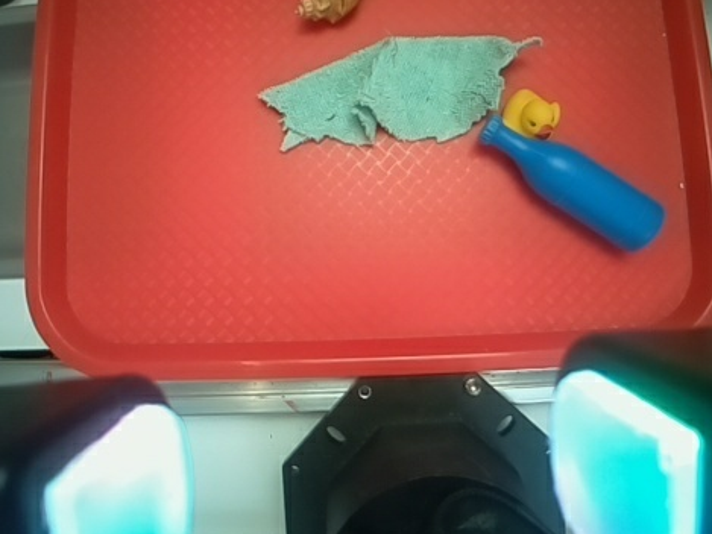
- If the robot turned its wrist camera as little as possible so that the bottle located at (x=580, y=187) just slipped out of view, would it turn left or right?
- Left
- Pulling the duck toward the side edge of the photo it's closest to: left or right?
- Right
